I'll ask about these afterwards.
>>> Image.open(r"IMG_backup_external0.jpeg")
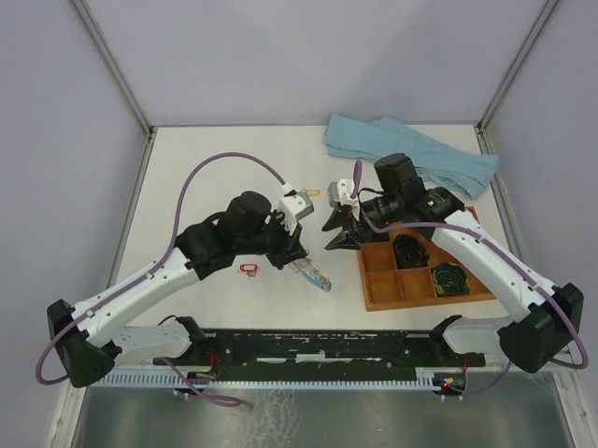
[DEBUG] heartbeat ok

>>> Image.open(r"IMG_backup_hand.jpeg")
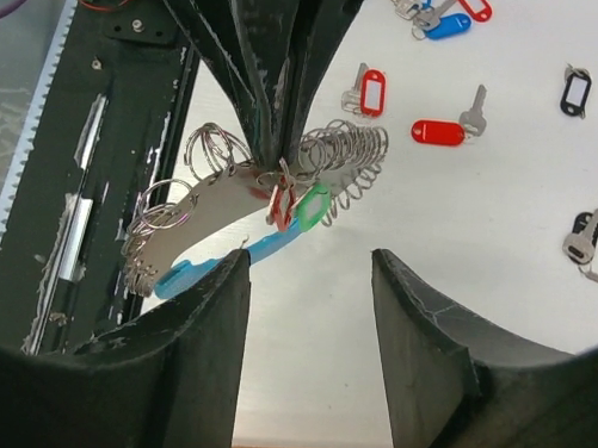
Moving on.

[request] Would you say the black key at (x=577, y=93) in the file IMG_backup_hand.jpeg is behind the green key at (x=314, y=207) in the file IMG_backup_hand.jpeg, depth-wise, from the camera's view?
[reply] yes
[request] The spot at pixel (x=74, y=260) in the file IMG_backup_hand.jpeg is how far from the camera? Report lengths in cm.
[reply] It's about 39.2 centimeters away.
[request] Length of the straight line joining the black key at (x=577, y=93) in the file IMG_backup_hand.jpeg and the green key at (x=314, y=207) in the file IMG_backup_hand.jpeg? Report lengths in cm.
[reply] Close to 33.0 centimeters.
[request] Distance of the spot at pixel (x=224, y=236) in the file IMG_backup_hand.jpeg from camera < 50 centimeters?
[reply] yes
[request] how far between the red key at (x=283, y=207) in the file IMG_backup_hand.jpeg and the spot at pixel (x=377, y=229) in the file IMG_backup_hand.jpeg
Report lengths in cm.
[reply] Close to 19.4 centimeters.
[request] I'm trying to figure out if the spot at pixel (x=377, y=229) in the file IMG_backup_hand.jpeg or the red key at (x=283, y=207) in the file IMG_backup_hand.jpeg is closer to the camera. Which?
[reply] I'd say the red key at (x=283, y=207) in the file IMG_backup_hand.jpeg.
